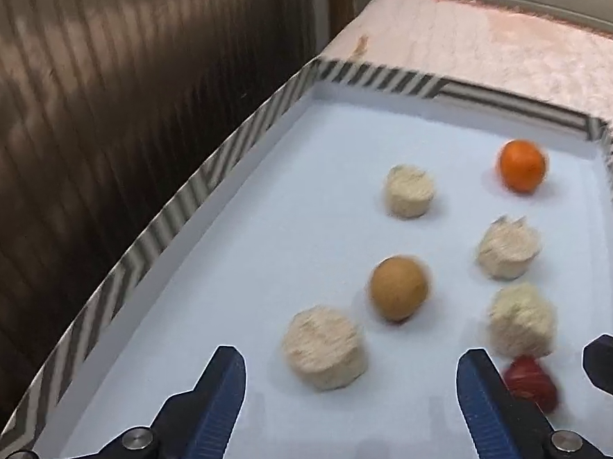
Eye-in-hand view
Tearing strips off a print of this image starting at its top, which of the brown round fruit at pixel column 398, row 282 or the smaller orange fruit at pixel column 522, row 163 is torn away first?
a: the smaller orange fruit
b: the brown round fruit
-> a
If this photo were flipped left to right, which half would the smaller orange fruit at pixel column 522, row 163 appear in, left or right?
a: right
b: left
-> b
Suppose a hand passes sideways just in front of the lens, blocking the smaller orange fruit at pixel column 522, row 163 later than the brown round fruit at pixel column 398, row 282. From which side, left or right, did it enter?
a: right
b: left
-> b
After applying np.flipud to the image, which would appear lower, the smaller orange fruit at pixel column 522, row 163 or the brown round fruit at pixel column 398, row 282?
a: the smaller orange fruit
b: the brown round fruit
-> a
